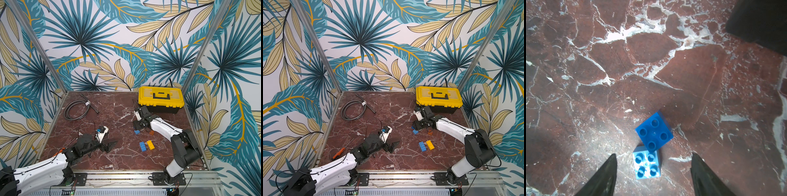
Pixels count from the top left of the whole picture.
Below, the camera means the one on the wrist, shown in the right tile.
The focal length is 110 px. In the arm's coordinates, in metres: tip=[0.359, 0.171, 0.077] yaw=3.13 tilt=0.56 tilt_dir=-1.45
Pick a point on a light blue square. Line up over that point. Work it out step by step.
Light blue square: at (646, 164)
Going straight down, the gripper lands at: (656, 147)
Offset right in the image ≈ -0.014 m
Offset up in the image ≈ -0.026 m
Image right, in the arm's axes = (cos(yaw), sin(yaw)) = (cos(3.13), sin(3.13)) = (-1.000, 0.012)
Image up, in the arm's axes = (-sin(yaw), cos(yaw)) = (-0.012, -1.000)
Move = offset right · image right + offset up · image up = -0.014 · (-1.000, 0.012) + (-0.026) · (-0.012, -1.000) = (0.014, 0.026) m
Goal = tip + move = (0.359, 0.171) + (0.014, 0.026) = (0.373, 0.197) m
Length of the move = √(0.014² + 0.026²) = 0.030 m
Lined up before moving (within 0.02 m)? 0.030 ≥ 0.02, so no
